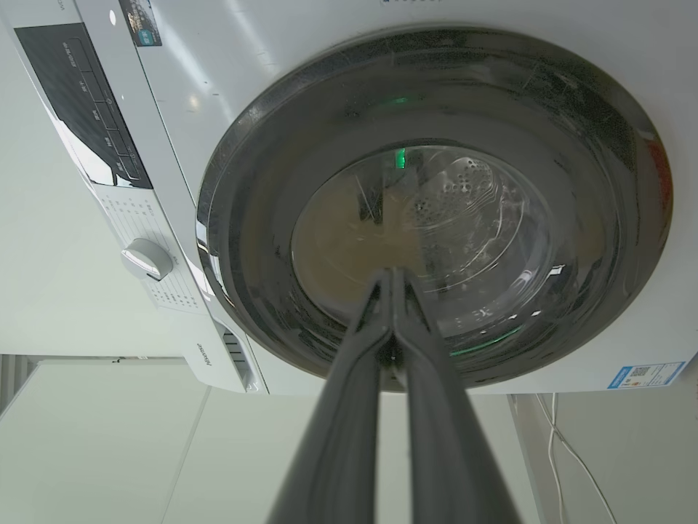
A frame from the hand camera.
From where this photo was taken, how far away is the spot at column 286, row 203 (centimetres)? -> Close to 34.9 cm.
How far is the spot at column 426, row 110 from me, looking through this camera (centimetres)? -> About 28.0 cm from the camera.
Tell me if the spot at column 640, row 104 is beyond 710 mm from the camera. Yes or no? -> no
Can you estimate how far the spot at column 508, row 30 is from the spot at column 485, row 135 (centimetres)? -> Somewhere around 7.7 cm.
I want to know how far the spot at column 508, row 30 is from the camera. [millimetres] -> Close to 251 mm.
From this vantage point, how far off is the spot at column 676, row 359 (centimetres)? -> The camera is 50.6 cm from the spot at column 676, row 359.
